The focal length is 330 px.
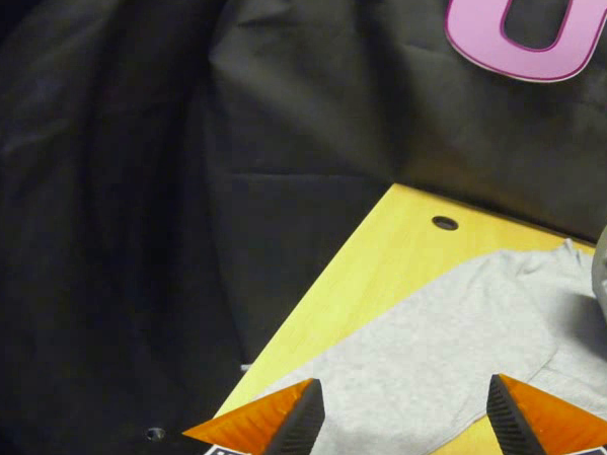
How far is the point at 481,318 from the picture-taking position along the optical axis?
0.335 m

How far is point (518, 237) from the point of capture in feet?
1.722

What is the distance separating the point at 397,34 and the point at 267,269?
634mm

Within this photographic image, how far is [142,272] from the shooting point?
1.722 ft

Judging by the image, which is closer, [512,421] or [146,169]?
[512,421]

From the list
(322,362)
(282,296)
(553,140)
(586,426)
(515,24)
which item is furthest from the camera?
(282,296)

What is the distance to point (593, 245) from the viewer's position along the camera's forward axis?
0.508 metres

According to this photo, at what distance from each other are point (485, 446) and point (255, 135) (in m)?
0.652

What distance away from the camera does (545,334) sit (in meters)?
0.289

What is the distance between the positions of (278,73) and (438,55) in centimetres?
30.2

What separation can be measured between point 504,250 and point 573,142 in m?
0.300

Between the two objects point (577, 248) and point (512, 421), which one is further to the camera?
point (577, 248)

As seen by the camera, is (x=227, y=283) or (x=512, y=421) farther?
(x=227, y=283)

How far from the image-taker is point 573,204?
0.501m

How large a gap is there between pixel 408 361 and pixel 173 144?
0.531 metres

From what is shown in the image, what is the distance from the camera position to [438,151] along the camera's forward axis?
601mm

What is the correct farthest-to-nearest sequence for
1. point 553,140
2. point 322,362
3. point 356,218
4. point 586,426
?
point 356,218, point 553,140, point 322,362, point 586,426

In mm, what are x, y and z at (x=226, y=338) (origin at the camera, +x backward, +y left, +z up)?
(-830, 229, -330)

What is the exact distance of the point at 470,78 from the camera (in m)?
0.488

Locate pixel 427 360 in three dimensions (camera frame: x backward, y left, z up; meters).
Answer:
(-0.289, -0.119, -0.156)

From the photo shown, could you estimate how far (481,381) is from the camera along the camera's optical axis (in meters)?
0.255

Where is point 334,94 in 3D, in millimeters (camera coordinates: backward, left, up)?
(-588, -44, 293)

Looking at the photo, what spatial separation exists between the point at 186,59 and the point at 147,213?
30.2 centimetres
